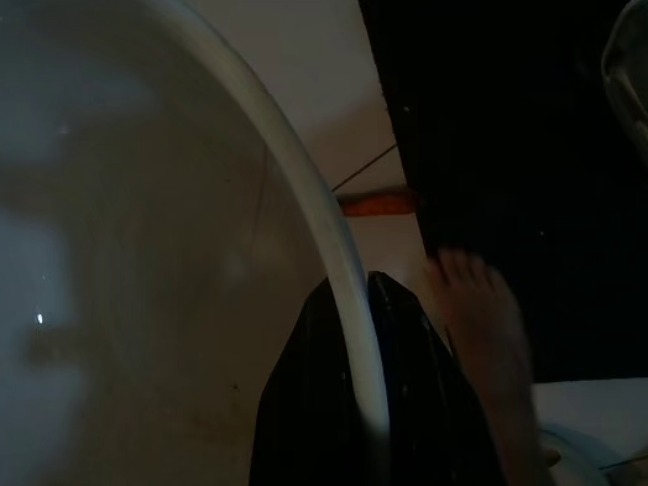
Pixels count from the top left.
How much distance separates the camera from point (356, 314)?
~72 mm.
Which one is more in the foreground, point (111, 335) or point (106, 113)?
Point (106, 113).
Is point (349, 170) further back in the scene than point (87, 181)?
Yep.
Give me the range from the camera to point (177, 136).
~120 mm.
From this vantage point, how far off is point (264, 97)?
~72 mm.
Please estimate how far point (87, 181) lies from point (111, 335).
~48 mm.
how far apart point (264, 97) and point (106, 113)
~68 mm.
